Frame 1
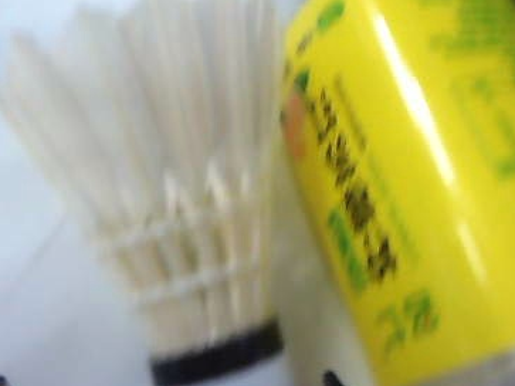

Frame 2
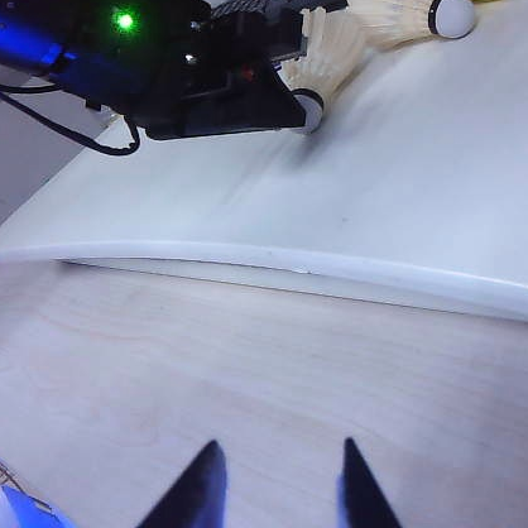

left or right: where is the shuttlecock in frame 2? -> right
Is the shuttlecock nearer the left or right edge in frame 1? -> left
